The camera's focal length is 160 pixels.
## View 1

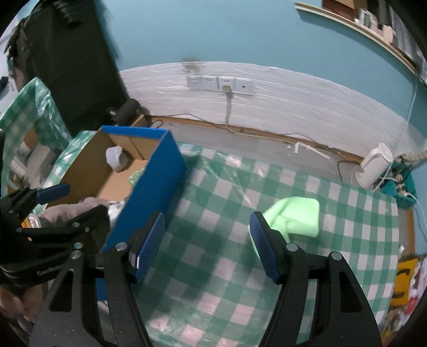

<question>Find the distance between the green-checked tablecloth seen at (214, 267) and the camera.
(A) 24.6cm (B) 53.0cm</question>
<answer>A</answer>
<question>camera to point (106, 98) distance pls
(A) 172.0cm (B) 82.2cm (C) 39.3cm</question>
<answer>B</answer>
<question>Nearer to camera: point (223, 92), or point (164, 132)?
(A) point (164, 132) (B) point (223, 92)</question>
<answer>A</answer>
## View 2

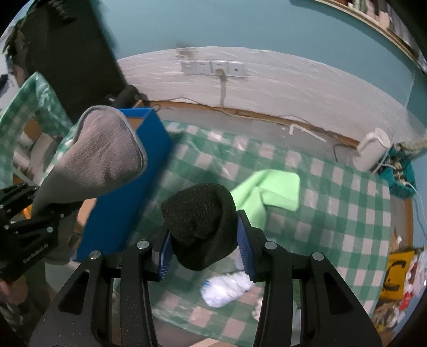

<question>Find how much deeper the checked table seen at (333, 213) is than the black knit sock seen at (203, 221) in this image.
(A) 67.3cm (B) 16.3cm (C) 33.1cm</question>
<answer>B</answer>
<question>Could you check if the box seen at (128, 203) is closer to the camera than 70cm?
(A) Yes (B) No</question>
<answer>A</answer>
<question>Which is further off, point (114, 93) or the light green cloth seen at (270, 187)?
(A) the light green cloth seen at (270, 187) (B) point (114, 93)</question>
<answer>B</answer>
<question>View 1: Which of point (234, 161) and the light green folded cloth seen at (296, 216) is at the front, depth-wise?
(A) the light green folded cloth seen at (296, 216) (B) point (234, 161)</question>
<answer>A</answer>
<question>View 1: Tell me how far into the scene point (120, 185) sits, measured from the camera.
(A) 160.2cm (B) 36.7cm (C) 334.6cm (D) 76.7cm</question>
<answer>B</answer>
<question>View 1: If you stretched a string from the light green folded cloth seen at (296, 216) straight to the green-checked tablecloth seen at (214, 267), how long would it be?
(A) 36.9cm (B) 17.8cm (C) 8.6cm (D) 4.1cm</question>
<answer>B</answer>
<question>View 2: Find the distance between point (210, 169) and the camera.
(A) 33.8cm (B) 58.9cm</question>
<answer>A</answer>
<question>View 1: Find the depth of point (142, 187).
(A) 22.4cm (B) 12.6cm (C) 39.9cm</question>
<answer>A</answer>
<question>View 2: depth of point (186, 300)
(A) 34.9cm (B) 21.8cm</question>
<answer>B</answer>
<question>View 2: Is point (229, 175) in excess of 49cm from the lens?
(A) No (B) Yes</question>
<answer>A</answer>
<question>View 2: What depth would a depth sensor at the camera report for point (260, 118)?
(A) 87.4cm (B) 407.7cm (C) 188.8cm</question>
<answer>A</answer>
